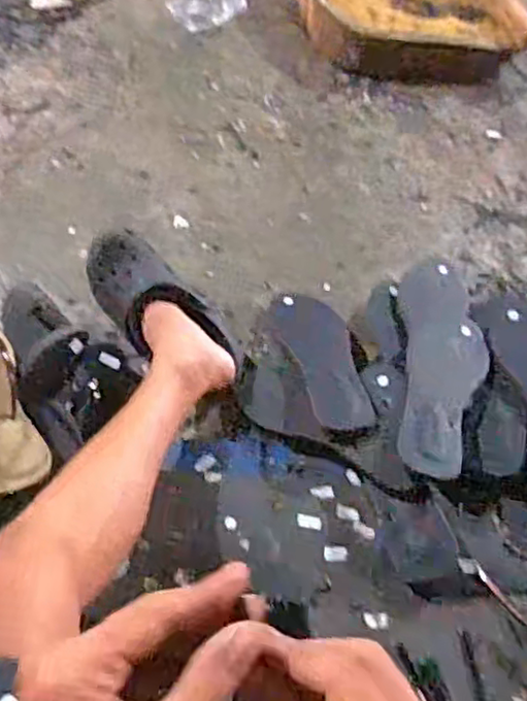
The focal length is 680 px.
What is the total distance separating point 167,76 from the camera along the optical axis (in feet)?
3.861

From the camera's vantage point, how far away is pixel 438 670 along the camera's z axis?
66.1 cm

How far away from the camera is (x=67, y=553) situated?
1.716 ft

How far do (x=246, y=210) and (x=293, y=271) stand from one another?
13.8 cm

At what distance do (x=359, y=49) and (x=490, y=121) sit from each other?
26.7 cm

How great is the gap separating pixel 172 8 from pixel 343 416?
3.049ft

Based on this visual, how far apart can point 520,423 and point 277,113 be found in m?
0.665

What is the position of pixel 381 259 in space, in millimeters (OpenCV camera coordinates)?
(163, -128, 946)

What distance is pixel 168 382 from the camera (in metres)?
0.702

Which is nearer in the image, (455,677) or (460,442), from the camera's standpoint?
(455,677)

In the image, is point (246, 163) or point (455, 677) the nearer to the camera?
point (455, 677)

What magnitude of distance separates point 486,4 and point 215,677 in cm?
132.6

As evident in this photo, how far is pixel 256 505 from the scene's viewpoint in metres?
0.732

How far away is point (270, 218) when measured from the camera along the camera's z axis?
1.006 metres

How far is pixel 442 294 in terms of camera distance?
893 mm

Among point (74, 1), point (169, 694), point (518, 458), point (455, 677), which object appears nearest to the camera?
point (169, 694)

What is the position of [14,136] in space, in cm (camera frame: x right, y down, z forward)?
(-40.7, -35.1, 107.7)

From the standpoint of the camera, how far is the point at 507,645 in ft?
2.225

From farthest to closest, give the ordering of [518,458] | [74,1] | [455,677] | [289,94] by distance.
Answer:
[74,1] > [289,94] > [518,458] > [455,677]

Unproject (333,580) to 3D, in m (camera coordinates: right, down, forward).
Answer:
(0.069, 0.229, 0.697)

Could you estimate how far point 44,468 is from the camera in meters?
0.596

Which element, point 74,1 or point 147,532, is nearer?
point 147,532

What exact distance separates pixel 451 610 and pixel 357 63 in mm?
946
